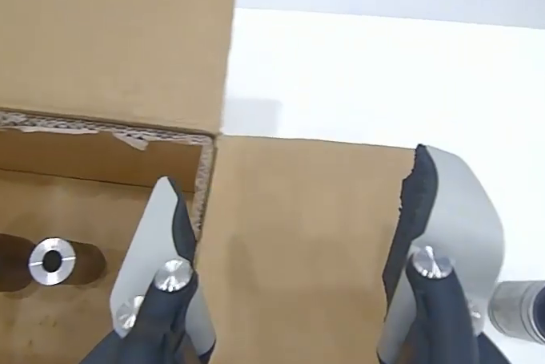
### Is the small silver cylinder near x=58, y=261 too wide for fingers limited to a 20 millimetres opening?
yes

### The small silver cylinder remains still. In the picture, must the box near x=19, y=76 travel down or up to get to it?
down

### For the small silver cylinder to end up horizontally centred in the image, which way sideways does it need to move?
right

